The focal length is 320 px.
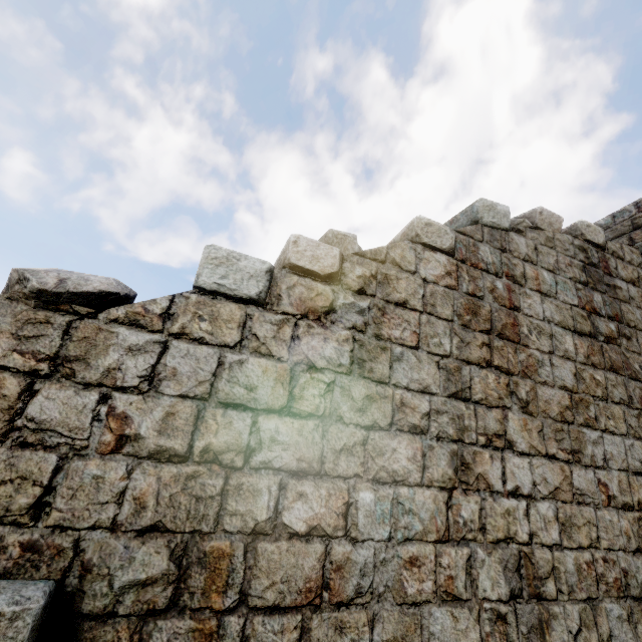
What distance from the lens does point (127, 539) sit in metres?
2.22

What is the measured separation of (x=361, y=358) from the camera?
338 centimetres

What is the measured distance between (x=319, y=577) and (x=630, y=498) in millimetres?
4532

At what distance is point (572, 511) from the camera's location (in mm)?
3893

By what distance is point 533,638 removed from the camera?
3.19 metres

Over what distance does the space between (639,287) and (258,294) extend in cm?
726

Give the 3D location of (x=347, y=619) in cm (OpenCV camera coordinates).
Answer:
(22, 243, 262)

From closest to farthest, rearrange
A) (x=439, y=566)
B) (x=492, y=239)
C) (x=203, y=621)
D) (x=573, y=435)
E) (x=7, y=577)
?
(x=7, y=577), (x=203, y=621), (x=439, y=566), (x=573, y=435), (x=492, y=239)

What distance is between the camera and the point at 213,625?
227 cm

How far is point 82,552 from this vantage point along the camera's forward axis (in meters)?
2.12

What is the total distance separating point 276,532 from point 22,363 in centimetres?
227

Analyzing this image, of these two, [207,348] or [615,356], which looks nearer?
[207,348]

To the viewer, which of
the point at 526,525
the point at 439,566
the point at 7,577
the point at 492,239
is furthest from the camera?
the point at 492,239

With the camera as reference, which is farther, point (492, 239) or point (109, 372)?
point (492, 239)

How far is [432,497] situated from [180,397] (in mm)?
2629

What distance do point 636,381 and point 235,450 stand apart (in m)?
6.30

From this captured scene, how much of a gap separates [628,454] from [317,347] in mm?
4902

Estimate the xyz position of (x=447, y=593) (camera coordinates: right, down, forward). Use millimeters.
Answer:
(1192, 2559, 3016)

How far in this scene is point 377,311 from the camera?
143 inches

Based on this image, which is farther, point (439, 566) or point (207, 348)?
point (439, 566)

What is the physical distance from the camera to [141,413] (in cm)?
247

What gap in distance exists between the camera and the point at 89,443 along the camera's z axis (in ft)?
7.52

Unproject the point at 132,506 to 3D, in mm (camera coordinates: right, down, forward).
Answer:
(-1340, 1319, 2287)
